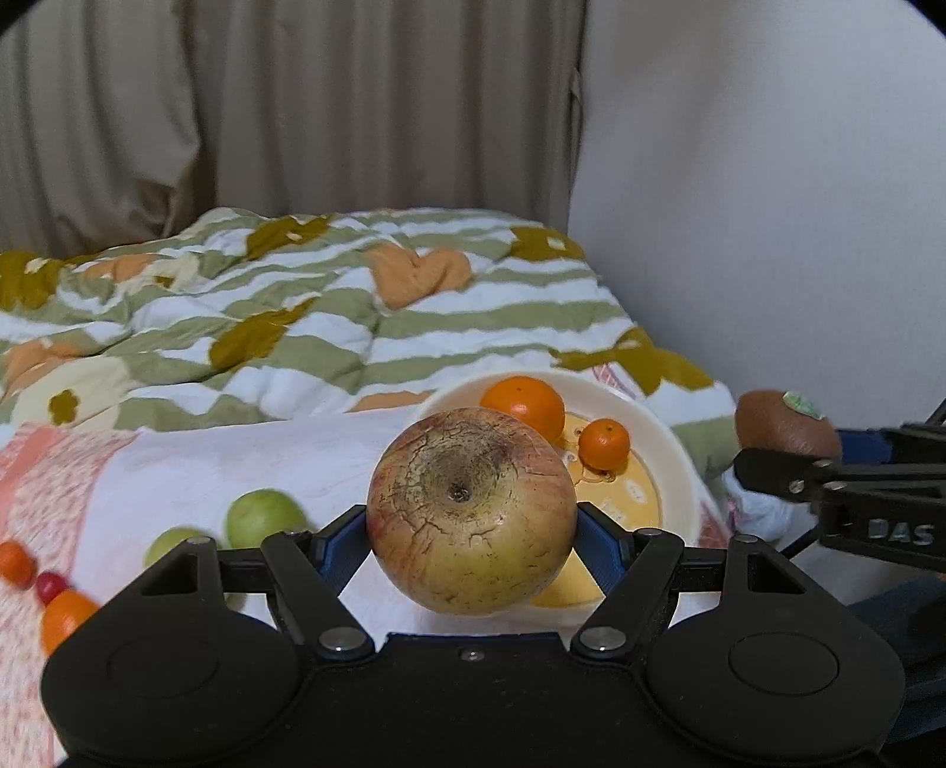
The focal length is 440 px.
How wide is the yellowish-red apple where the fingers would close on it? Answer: Something like 65 millimeters.
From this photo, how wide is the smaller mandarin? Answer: About 37 millimeters across.
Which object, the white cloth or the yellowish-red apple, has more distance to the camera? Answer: The more distant is the white cloth.
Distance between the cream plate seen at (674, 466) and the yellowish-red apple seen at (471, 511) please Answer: I get 221 millimeters.
